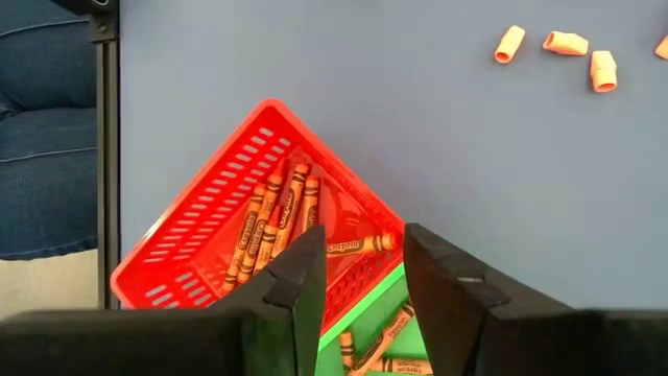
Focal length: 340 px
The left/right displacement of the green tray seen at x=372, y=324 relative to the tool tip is 1.5 centimeters right.
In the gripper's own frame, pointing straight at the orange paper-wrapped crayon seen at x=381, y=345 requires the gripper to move down.
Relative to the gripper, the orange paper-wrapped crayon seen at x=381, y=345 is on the right.
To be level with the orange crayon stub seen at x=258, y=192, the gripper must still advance 12.3 centimeters.
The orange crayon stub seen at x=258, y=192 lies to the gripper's left.
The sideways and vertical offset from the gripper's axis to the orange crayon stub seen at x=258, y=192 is 6.3 centimeters left and 3.1 centimeters down.
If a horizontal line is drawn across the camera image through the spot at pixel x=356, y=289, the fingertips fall above it.
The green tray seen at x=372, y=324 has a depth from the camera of 22.1 centimeters.
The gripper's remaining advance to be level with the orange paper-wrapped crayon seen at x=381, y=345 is 6.6 centimeters.
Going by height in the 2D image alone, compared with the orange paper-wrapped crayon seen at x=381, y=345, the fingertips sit higher.
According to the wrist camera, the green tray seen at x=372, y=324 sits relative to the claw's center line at 10.7 centimeters down.
